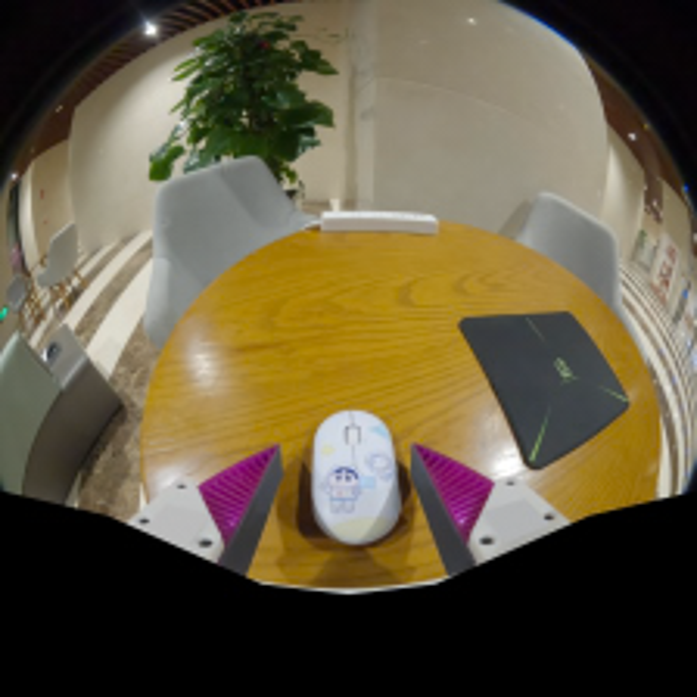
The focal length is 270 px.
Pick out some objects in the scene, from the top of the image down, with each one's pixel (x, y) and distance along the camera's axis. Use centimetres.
1. gray chair: [210, 219]; 83.0 cm
2. white power strip: [406, 222]; 48.7 cm
3. black mouse pad: [555, 390]; 23.7 cm
4. white computer mouse: [353, 471]; 17.0 cm

